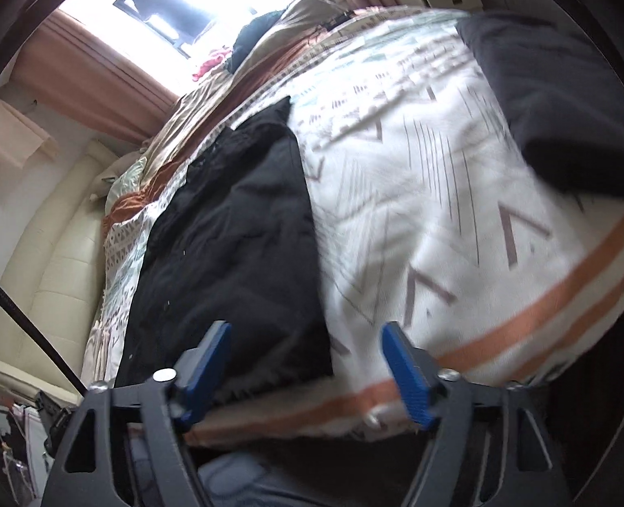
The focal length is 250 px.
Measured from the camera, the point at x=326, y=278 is 23.3 cm away.
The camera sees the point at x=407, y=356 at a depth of 8.8 cm.
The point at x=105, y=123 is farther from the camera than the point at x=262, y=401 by 102.0 cm.
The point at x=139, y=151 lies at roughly 142.9 cm from the camera.
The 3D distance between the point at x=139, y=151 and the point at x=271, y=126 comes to 159.6 cm.
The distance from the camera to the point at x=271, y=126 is 43.1 cm.
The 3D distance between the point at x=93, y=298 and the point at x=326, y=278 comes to 130.7 cm.
